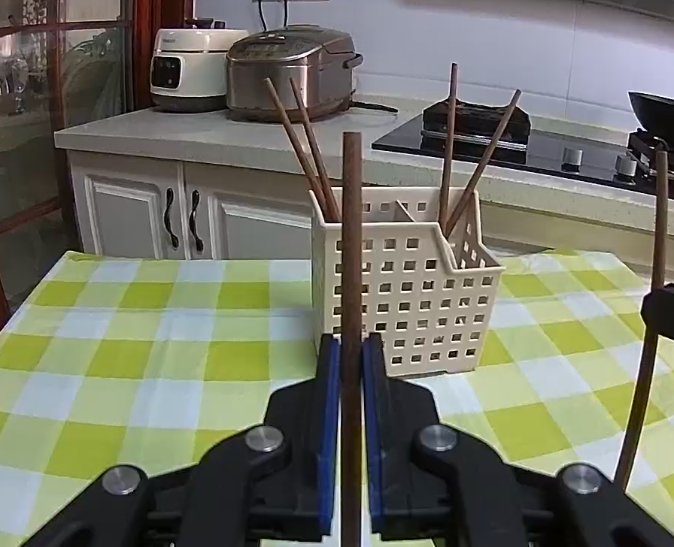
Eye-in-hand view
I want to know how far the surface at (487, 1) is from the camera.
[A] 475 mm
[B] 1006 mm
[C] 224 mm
B
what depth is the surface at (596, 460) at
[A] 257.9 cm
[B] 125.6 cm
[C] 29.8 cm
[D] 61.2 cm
C
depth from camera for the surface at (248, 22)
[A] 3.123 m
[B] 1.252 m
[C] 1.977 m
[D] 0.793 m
B
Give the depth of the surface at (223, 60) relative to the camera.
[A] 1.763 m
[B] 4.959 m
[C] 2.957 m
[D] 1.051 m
D
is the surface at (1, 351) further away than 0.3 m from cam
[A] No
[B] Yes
B
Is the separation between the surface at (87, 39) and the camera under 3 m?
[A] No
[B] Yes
B
